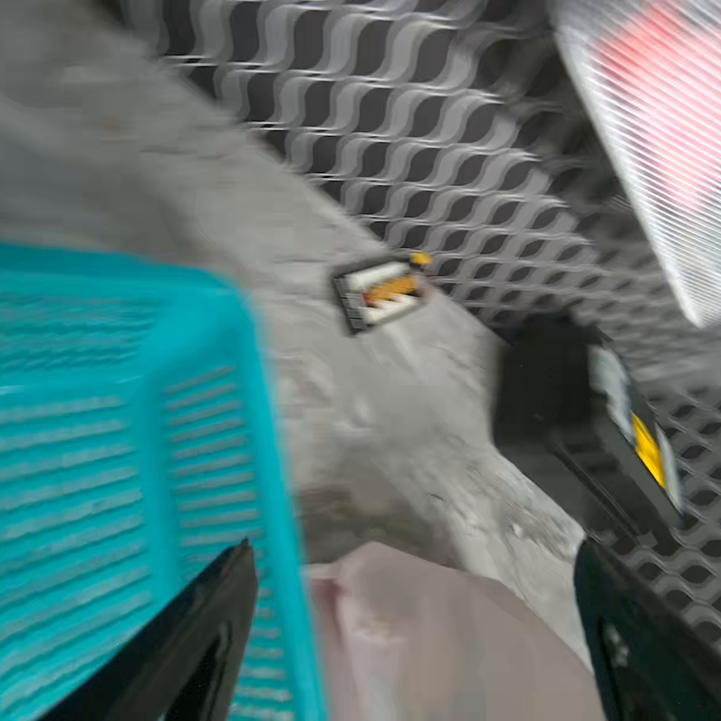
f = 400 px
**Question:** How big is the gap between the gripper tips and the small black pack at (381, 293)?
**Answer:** Distance is 42.1 centimetres.

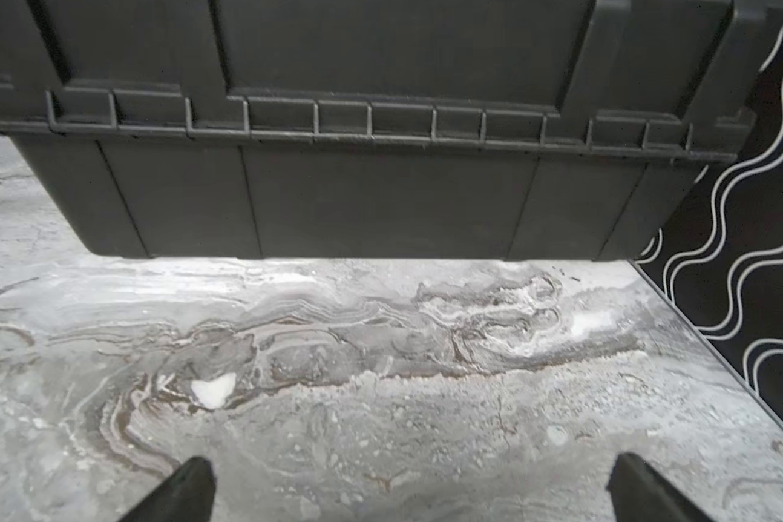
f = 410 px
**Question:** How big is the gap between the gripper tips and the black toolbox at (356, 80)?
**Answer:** Distance is 17.0 centimetres.

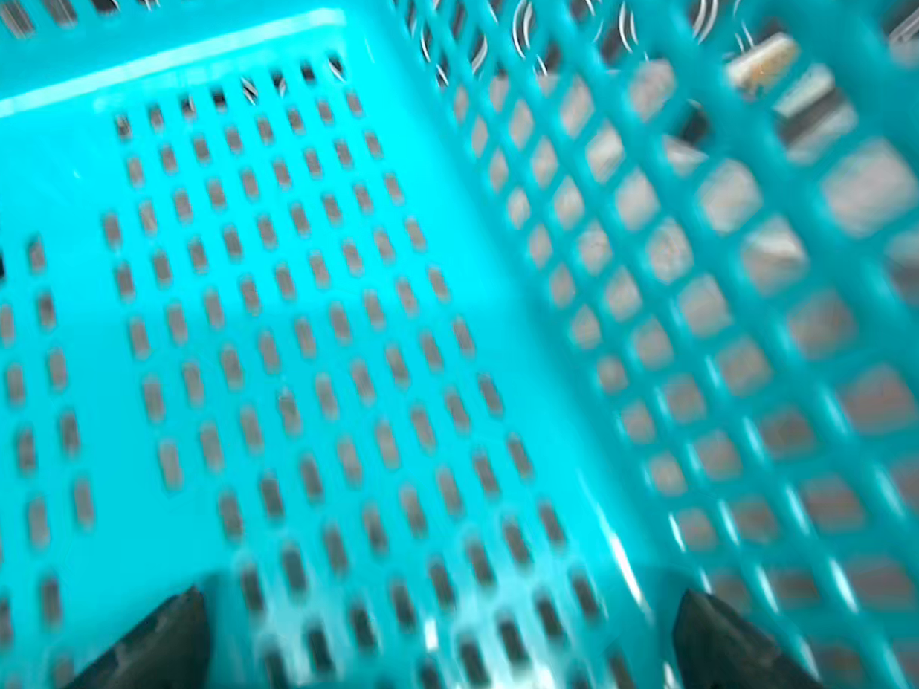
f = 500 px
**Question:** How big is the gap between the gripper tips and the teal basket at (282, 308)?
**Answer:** Distance is 8.4 centimetres.

